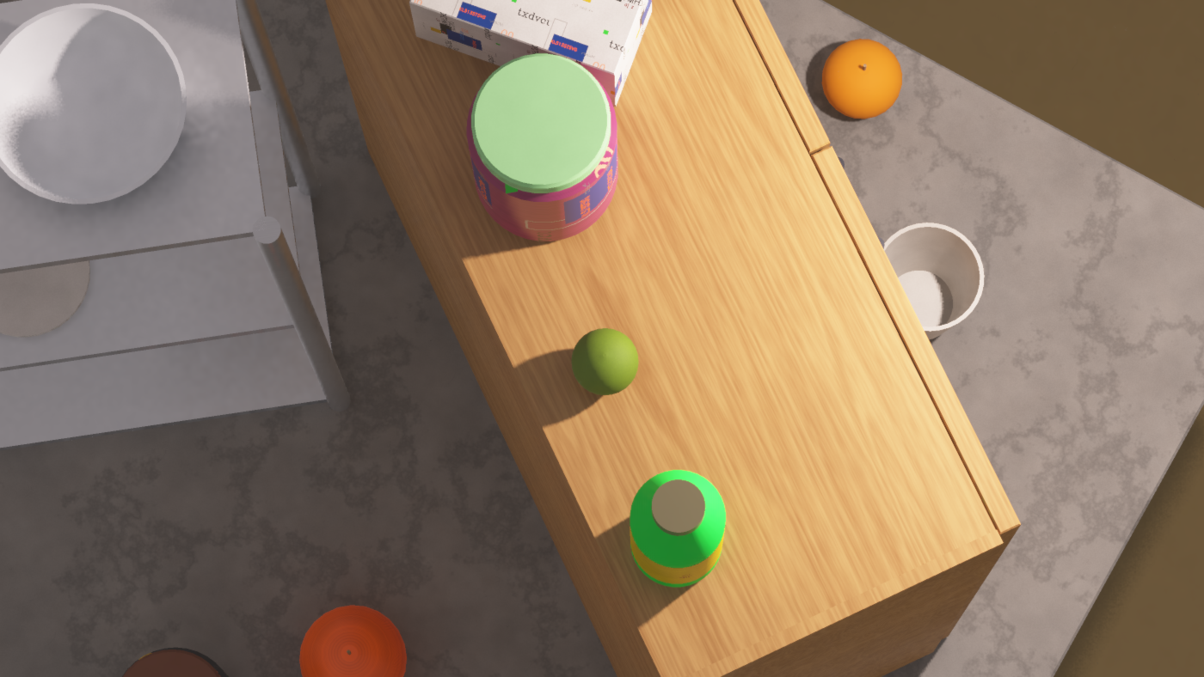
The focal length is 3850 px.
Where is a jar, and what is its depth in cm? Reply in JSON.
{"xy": [543, 147], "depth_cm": 219.4}
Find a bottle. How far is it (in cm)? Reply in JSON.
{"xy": [677, 527], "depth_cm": 214.0}
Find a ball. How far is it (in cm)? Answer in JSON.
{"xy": [605, 362], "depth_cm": 225.9}
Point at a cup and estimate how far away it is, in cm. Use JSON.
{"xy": [936, 274], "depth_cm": 286.9}
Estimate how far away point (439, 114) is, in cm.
233.0
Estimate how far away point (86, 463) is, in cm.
285.3
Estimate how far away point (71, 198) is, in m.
2.277
